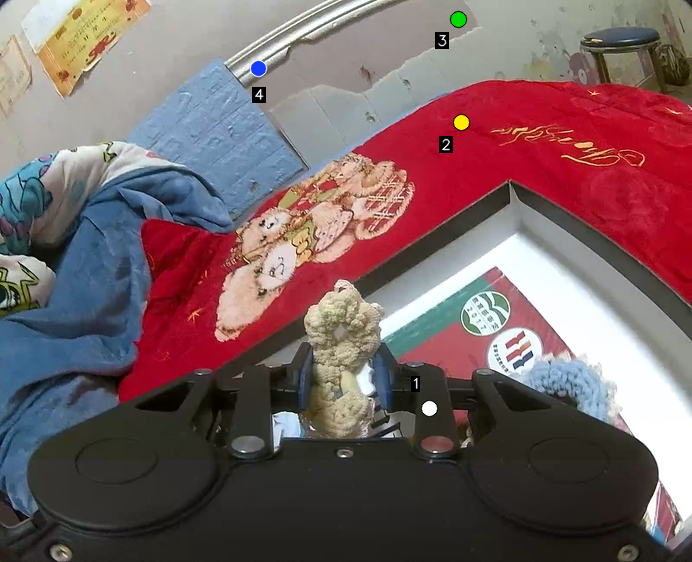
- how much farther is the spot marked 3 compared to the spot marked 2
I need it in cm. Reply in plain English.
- Depth difference is 31.2cm.
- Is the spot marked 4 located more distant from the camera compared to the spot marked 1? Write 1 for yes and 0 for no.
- 1
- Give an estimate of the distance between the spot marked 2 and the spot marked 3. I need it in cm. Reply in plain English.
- They're about 66.9cm apart.
